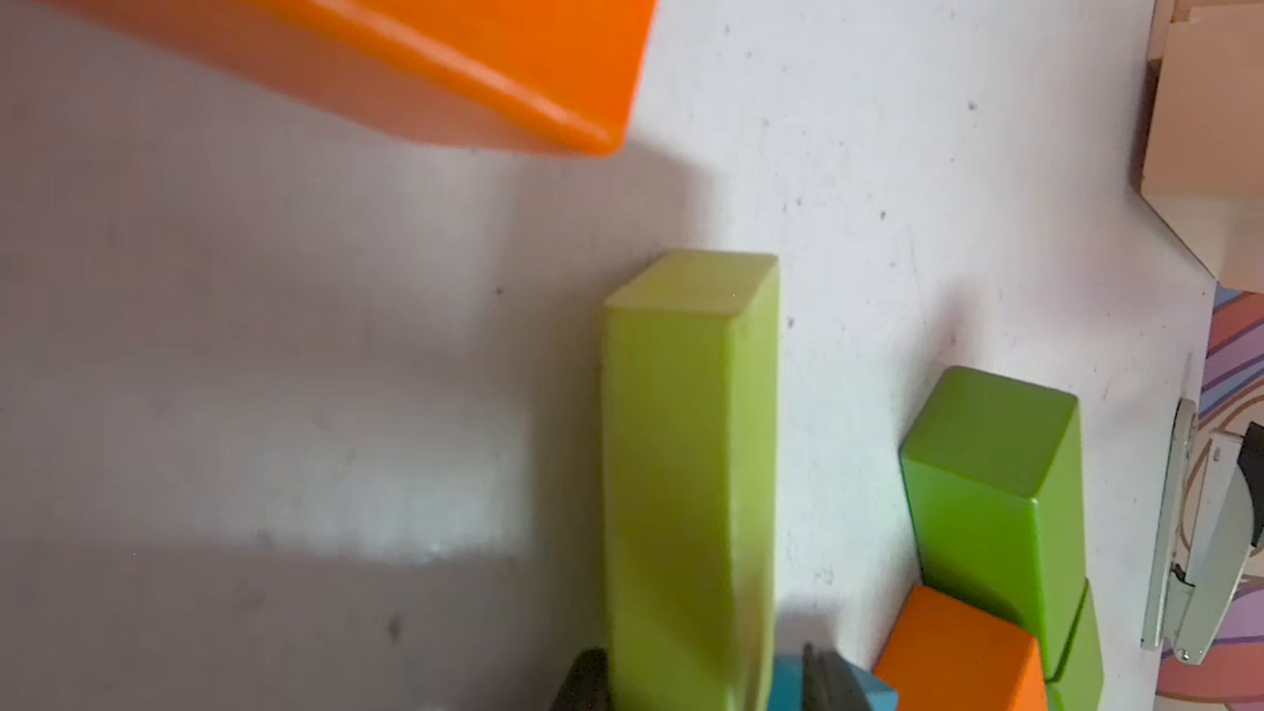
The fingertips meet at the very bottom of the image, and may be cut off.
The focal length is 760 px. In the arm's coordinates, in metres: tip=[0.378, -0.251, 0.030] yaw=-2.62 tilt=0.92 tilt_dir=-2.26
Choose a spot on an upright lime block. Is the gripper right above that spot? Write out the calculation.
Upright lime block: at (687, 490)
Going straight down, the gripper lands at: (704, 693)
Error right in the picture ≈ -0.006 m
Error up in the picture ≈ 0.029 m
Picture right, in the arm's axes = (cos(yaw), sin(yaw)) = (cos(-2.62), sin(-2.62)) = (-0.867, -0.498)
Picture up, in the arm's axes = (-sin(yaw), cos(yaw)) = (0.498, -0.867)
Move = error right * picture right + error up * picture up = -0.006 * (-0.867, -0.498) + 0.029 * (0.498, -0.867) = (0.020, -0.022) m
New position = tip + move = (0.378, -0.251) + (0.020, -0.022) = (0.398, -0.273) m
Length of the move = sqrt(0.020^2 + (-0.022)^2) = 0.030 m
Lined up (within 0.02 m)? 0.030 >= 0.02, so no
